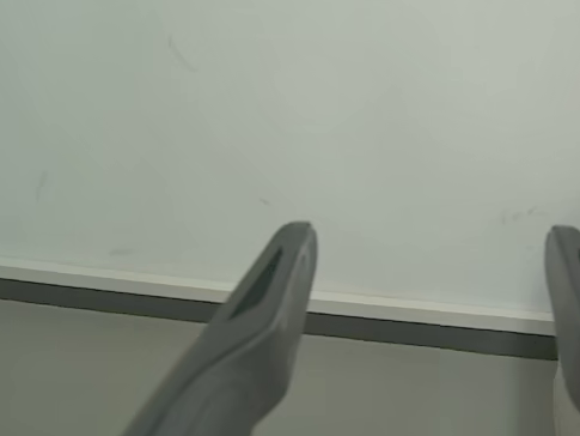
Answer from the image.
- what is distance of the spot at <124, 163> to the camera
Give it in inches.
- 29in from the camera.
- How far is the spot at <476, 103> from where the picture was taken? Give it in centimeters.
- The depth is 55cm.
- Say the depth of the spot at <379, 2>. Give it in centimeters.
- Somewhere near 54cm.
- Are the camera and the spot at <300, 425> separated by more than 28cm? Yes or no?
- yes
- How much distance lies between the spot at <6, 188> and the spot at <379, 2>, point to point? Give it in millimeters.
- Close to 534mm.
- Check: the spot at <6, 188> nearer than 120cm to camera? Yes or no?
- yes
